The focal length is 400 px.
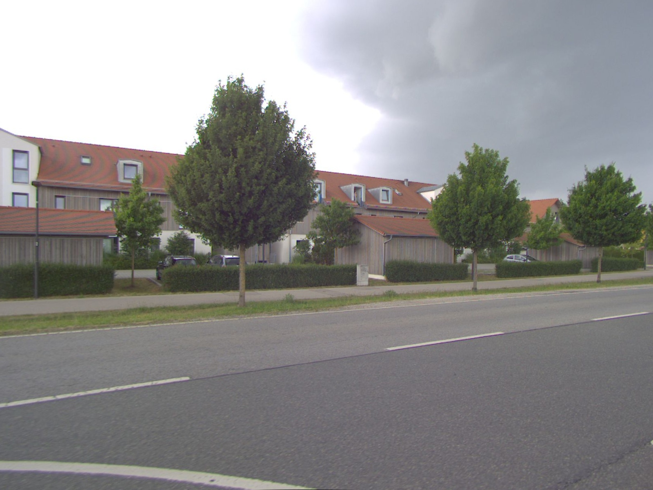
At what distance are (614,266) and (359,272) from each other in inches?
1207

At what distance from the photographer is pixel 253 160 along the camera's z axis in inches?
450

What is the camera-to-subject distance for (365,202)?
42841 mm

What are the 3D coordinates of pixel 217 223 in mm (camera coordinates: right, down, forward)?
(-3472, -644, 12616)

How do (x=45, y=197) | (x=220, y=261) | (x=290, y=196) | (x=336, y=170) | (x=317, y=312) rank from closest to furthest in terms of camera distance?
(x=317, y=312), (x=290, y=196), (x=220, y=261), (x=45, y=197), (x=336, y=170)

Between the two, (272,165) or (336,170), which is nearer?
(272,165)

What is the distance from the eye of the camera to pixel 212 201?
11.4m

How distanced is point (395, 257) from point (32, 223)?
61.5ft

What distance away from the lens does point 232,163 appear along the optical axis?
11.4m

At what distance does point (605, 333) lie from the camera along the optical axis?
7384 mm

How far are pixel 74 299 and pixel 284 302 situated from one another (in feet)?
25.0

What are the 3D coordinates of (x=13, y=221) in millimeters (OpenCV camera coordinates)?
(-13133, -965, 16248)

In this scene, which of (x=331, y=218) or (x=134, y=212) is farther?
(x=331, y=218)

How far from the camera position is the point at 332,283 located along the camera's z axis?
21221 mm

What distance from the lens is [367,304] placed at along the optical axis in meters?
11.6

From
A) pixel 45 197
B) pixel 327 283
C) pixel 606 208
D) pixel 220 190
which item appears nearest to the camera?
pixel 220 190

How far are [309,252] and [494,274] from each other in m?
15.7

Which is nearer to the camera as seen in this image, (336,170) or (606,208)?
(606,208)

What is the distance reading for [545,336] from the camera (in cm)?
716

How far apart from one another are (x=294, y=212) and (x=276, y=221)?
0.81 m

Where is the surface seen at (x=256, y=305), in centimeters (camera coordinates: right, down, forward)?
(-218, 180, 1231)

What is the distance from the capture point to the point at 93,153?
32541 millimetres

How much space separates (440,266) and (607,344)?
67.5ft
